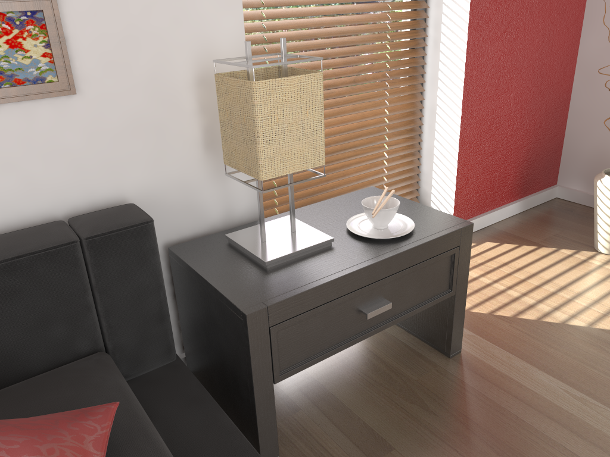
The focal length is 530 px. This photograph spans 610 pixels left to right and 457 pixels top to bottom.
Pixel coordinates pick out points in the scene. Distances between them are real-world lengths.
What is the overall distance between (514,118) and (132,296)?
183 cm

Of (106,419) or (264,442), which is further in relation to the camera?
(264,442)

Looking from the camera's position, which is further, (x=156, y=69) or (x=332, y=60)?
(x=332, y=60)

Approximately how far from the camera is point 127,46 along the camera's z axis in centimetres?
118

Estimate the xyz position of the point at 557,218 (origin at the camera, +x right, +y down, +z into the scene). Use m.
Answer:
(1.18, -0.05, 2.46)

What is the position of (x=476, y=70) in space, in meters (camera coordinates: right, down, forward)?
(0.67, -0.62, 2.05)

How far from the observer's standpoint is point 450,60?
6.74 ft

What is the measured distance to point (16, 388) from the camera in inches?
41.1

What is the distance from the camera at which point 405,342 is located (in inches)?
64.5

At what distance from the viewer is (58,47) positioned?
1.09 m

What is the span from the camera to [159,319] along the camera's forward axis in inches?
48.5

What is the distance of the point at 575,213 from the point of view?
2.50 meters

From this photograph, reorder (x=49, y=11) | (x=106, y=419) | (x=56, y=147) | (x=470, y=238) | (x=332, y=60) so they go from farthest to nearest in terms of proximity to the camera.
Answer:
(x=332, y=60)
(x=470, y=238)
(x=56, y=147)
(x=49, y=11)
(x=106, y=419)

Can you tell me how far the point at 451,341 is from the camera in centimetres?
153

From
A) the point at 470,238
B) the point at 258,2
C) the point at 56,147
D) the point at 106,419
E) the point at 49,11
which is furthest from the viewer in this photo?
the point at 258,2

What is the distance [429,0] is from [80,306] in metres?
1.71

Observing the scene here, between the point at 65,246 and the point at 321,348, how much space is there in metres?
0.59

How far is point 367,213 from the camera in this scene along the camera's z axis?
136 centimetres

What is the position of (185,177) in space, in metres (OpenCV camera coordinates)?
(-0.31, -0.13, 1.36)

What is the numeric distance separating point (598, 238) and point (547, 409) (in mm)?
1024

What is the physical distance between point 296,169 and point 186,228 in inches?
15.5

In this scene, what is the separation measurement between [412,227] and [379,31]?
905 millimetres

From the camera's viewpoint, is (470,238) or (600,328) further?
(600,328)
